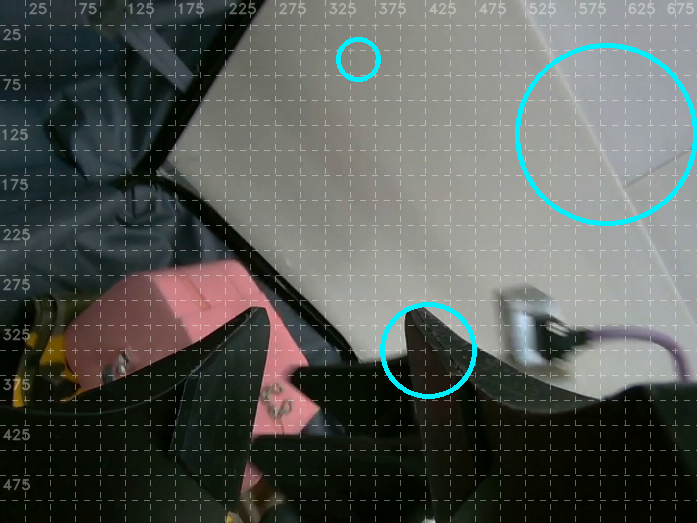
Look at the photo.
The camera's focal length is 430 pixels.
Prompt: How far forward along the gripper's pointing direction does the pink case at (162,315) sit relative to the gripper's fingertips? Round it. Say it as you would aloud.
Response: nine centimetres

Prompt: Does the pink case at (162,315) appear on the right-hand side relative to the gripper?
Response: no

